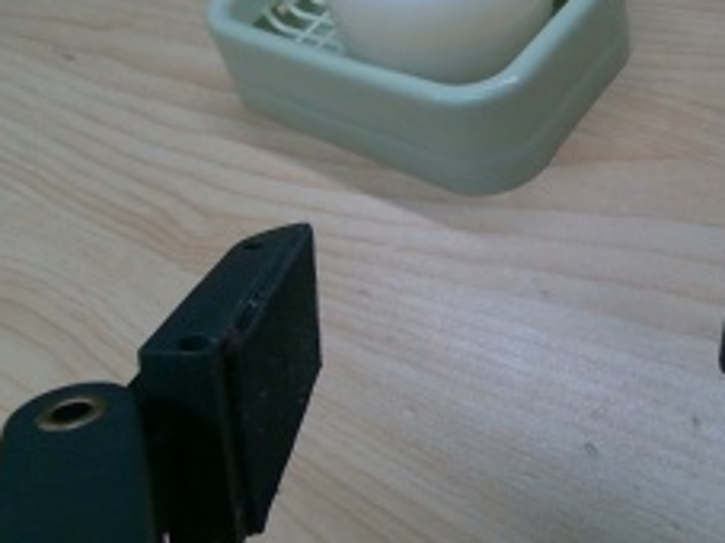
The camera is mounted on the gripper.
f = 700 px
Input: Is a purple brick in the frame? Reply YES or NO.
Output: NO
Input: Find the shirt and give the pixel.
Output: not in this picture
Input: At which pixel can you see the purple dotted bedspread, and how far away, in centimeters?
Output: not in the image
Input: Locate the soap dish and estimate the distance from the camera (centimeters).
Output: (461, 132), 17.7 cm
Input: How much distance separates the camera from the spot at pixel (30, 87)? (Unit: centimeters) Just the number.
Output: 30.0
